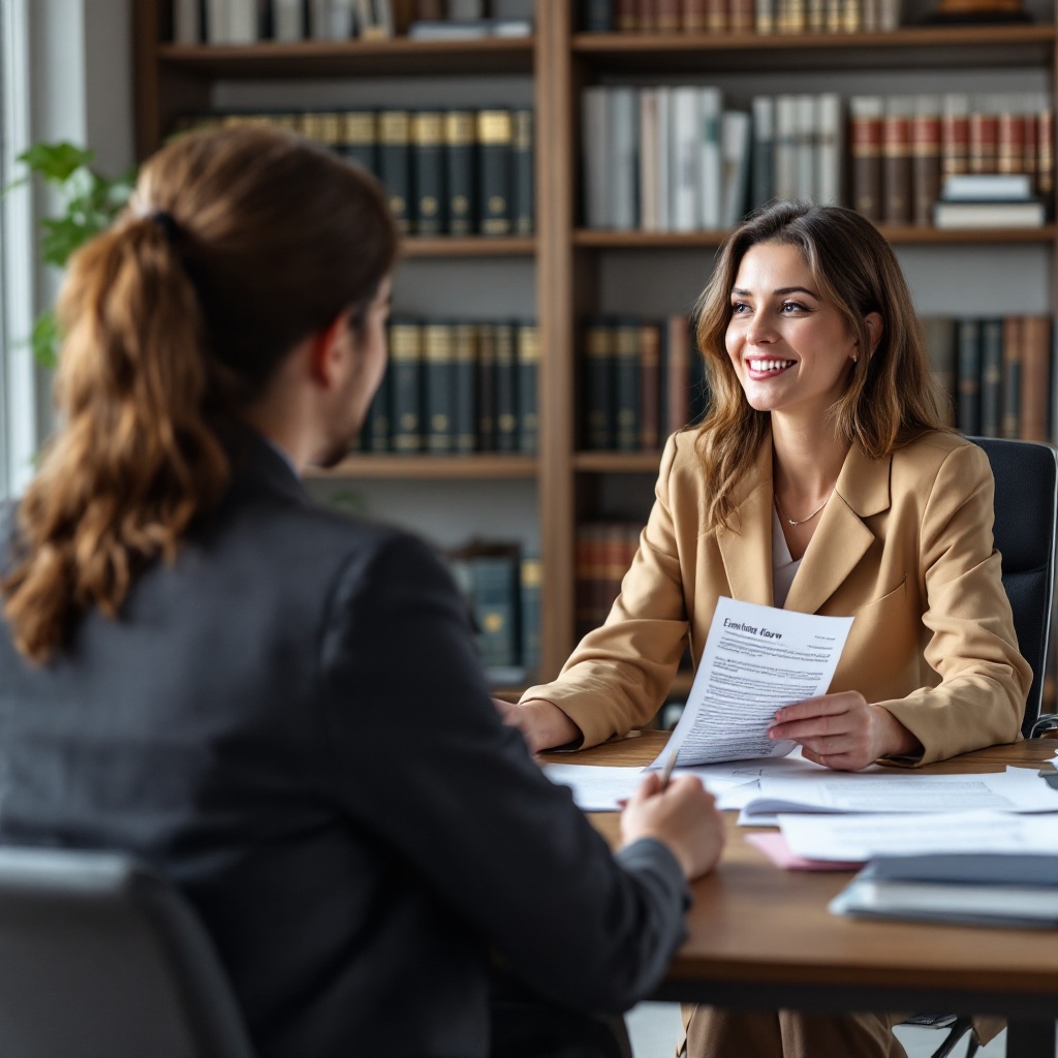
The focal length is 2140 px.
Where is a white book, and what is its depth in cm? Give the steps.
Location: (623, 158)
Edge pixels: (622, 85), (623, 230)
Span in the image = √((623 - 622)² + (230 - 85)²) = 145 px
Physical span ≈ 29.8 cm
Depth = focal length · physical span / span in the image = 2140 · 29.8 / 145 = 439.8 cm
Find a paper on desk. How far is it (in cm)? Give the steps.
Location: (753, 679)
Edge pixels: (658, 766), (814, 614)
Span in the image = √((814 - 658)² + (766 - 614)²) = 218 px
Physical span ≈ 25.4 cm
Depth = focal length · physical span / span in the image = 2140 · 25.4 / 218 = 249.3 cm
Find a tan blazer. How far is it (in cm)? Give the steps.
Location: (844, 567)
Edge pixels: (523, 698), (1001, 588)
Span in the image = √((1001 - 523)² + (698 - 588)²) = 490 px
Physical span ≈ 67.8 cm
Depth = focal length · physical span / span in the image = 2140 · 67.8 / 490 = 296.1 cm
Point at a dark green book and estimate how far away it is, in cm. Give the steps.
Location: (528, 387)
Edge pixels: (528, 323), (528, 454)
Span in the image = 454 - 323 = 131 px
Physical span ≈ 27.0 cm
Depth = focal length · physical span / span in the image = 2140 · 27.0 / 131 = 441.1 cm
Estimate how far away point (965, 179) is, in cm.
423.6
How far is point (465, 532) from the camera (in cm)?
480.9
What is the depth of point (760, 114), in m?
4.342
